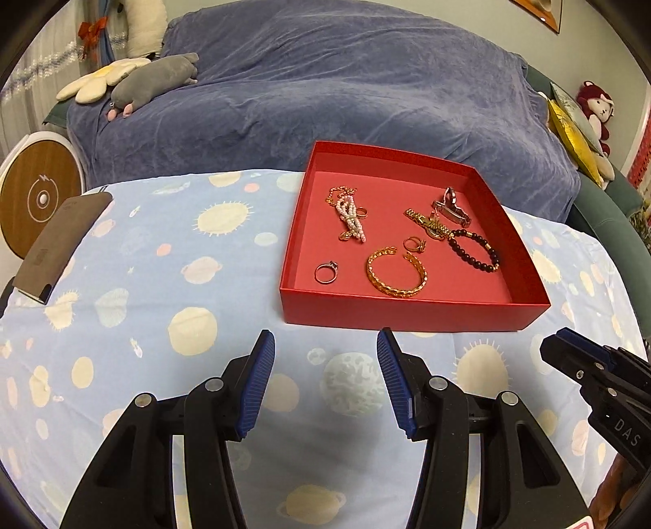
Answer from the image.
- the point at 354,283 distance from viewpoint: 8.9 inches
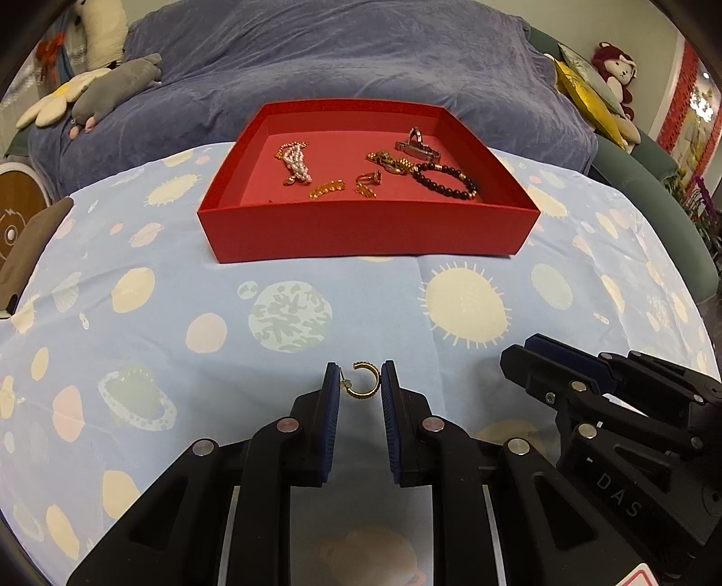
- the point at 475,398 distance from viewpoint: 5.8 inches
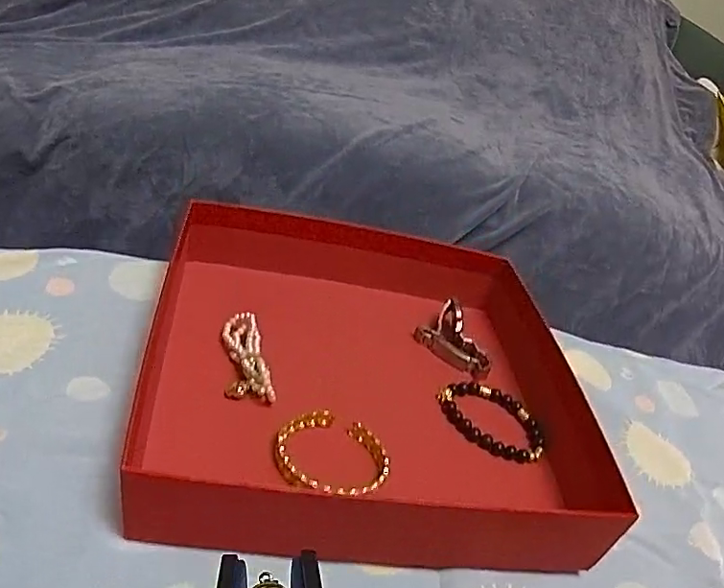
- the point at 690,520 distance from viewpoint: 13.6 inches
